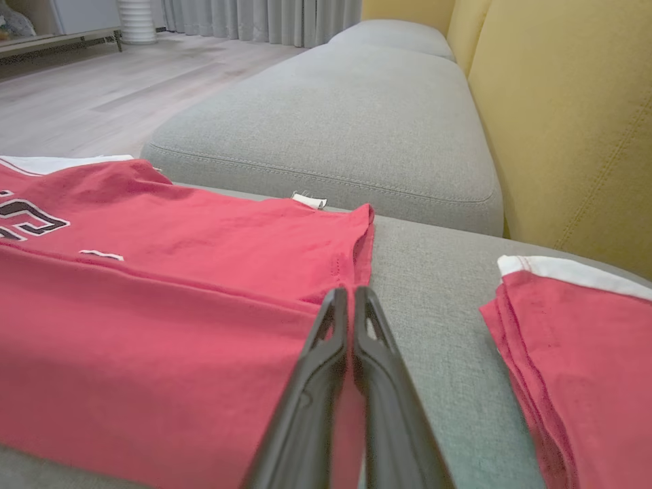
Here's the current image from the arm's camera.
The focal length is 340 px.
pixel <89, 206>-to-pixel <342, 193> depth gap (cm) ... 18
distance from pixel <89, 206> to the yellow backrest at <625, 121> (cm) ... 50
camera range to the yellow backrest at <625, 121> (cm) ... 32
distance pixel <263, 189> to pixel <604, 365> (cm) ... 41
pixel <263, 189> depth value (cm) ... 46
distance camera to pixel <520, 234> (cm) ... 47
range to pixel <604, 365> (cm) ... 14
camera proximity pixel <176, 26> vs pixel <186, 336> ... pixel <186, 336>
